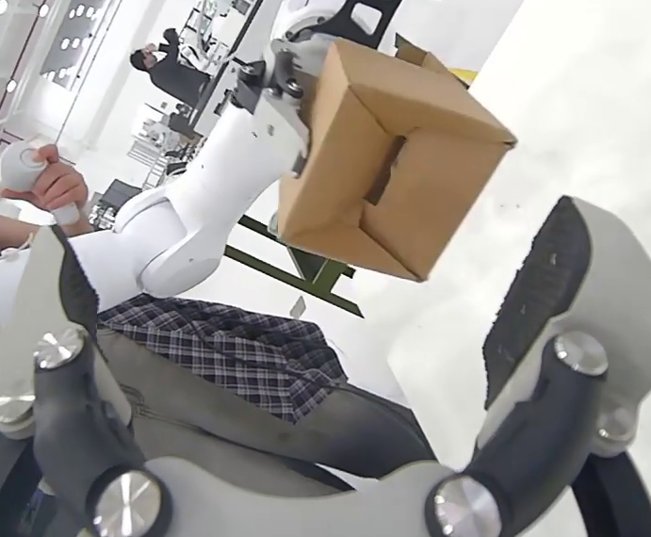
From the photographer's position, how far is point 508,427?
7.1cm

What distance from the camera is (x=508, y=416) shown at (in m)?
0.073

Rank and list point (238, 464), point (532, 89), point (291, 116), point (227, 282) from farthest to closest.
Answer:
point (227, 282) → point (238, 464) → point (532, 89) → point (291, 116)

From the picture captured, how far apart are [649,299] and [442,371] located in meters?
0.472

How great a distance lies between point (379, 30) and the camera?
288 mm

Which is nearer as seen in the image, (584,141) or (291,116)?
(291,116)

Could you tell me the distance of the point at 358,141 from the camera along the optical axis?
190mm

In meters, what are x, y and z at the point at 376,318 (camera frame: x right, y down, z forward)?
(0.068, 0.075, 0.684)

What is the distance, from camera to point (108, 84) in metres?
5.205

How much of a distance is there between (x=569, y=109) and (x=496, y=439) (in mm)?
514

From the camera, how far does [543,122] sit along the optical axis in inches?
20.05

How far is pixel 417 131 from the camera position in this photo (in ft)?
0.615

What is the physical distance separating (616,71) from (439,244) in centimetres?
37.7

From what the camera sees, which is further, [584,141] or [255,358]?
[255,358]

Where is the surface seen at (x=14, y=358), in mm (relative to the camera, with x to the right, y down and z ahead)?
(-58, 17, 84)

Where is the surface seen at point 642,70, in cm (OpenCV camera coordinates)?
(30.6, -18.8, 41.0)

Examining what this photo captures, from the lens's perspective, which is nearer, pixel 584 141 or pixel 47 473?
pixel 47 473

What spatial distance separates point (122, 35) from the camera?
505.4 cm

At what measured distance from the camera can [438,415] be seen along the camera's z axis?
0.514 metres

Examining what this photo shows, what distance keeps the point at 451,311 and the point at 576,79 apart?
0.302m

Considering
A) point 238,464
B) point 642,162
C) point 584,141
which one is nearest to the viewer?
point 642,162

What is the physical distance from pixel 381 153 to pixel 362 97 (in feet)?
0.108

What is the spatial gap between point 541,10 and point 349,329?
63.52 inches
